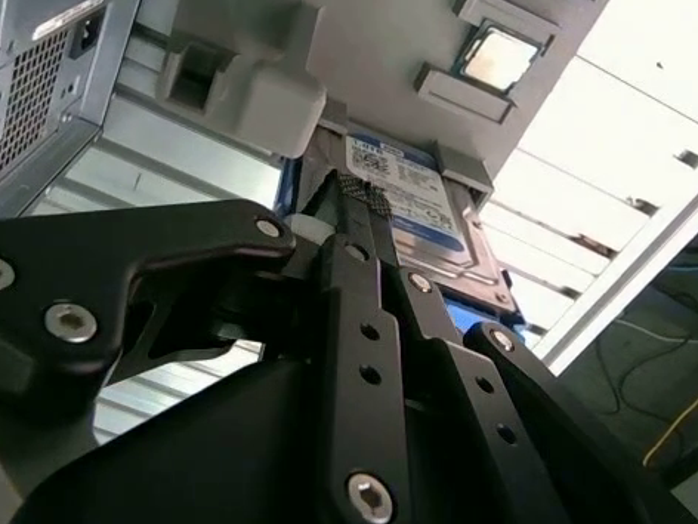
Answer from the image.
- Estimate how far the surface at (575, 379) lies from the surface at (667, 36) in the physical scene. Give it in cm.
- 144 cm
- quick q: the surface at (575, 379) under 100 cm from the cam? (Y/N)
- N
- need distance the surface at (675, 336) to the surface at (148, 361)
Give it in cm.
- 169 cm
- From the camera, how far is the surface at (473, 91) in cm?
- 34 cm
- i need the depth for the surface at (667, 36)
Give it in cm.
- 34 cm
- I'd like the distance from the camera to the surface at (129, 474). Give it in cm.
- 6 cm
